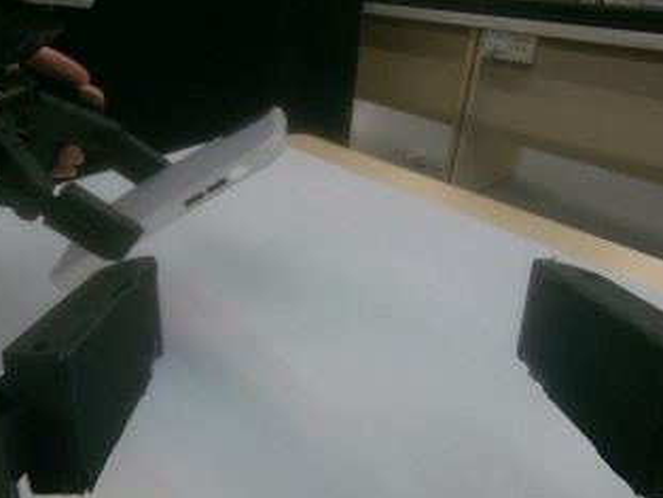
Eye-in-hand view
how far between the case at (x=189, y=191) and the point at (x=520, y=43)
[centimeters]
~158.2 centimeters

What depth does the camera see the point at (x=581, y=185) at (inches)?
~85.7 inches

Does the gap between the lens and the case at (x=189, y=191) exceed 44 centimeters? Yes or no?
no

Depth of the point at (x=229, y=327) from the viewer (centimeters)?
~31.1 centimeters

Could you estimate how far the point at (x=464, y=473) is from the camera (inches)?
~9.0 inches

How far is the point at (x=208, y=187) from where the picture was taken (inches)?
~8.3 inches

